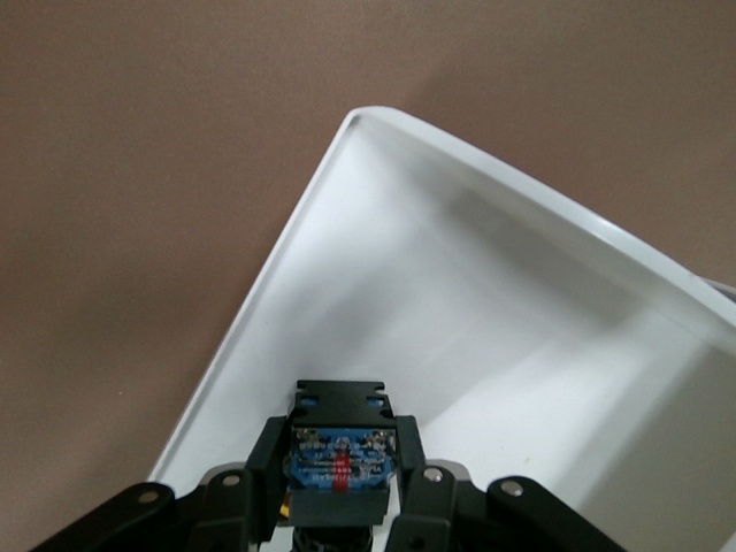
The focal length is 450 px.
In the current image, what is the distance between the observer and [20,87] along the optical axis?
0.184 metres

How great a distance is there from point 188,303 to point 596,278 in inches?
7.49

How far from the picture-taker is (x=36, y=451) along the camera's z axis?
0.230m

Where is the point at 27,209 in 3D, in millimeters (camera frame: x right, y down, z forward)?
(-154, -30, 198)

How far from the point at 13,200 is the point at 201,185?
0.081 metres

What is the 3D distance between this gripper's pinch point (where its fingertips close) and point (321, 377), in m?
0.040

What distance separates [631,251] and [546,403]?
11.6 cm

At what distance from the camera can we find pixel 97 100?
0.624 feet

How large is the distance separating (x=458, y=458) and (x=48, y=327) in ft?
0.671

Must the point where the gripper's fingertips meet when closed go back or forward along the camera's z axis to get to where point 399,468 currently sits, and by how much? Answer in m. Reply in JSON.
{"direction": "back", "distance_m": 0.033}

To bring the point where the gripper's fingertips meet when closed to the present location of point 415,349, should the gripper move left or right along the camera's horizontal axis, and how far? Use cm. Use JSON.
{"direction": "right", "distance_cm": 3.0}

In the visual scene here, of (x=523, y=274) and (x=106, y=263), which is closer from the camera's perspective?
(x=523, y=274)

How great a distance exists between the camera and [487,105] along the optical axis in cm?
21.8

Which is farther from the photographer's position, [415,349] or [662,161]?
[662,161]

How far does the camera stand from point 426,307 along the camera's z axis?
19.1 centimetres

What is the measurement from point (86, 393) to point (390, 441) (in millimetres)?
173

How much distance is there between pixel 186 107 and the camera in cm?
19.7

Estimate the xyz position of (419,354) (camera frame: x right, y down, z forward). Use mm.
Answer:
(21, 34, 195)

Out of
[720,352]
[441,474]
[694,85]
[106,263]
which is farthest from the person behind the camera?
[694,85]

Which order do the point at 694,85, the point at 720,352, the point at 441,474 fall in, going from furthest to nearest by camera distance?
1. the point at 694,85
2. the point at 720,352
3. the point at 441,474

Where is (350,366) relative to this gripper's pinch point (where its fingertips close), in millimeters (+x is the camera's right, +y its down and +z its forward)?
(2, -20, 35)

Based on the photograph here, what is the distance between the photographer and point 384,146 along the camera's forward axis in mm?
199

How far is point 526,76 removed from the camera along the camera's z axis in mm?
217

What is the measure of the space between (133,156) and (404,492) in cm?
18.0

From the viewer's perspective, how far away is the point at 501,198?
0.180m

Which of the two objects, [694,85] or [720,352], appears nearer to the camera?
[720,352]

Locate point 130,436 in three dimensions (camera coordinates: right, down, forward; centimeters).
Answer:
(-12.9, 8.5, 23.6)
